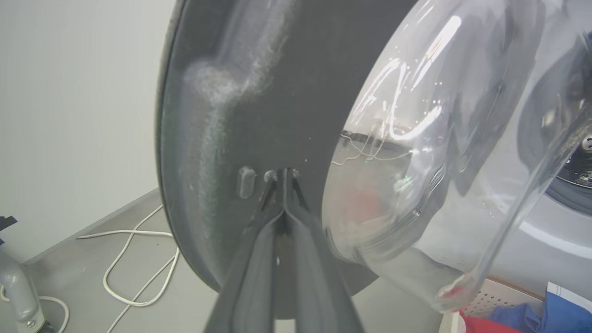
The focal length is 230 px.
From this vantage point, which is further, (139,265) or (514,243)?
(139,265)

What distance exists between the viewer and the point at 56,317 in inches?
20.66

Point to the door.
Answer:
(222,115)

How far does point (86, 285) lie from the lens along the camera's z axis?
1.959 ft

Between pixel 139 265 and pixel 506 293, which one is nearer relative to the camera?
pixel 506 293

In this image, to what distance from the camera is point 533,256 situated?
436 mm

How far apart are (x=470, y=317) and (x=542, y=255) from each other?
0.200m

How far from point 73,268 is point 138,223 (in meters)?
0.209

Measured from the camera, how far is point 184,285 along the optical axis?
0.603 m

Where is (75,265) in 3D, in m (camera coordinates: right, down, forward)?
(-0.663, 0.320, 0.652)

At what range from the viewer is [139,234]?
2.446ft

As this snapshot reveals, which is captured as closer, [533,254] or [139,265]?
[533,254]

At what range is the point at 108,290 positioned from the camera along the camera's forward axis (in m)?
0.585

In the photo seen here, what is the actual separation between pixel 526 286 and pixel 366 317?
0.359 meters

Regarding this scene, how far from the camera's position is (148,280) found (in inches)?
23.99

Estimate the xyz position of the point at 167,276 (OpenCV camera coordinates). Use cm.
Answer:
(-35.5, 32.7, 62.2)

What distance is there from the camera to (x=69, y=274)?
2.051 feet

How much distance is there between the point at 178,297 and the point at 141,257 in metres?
0.201
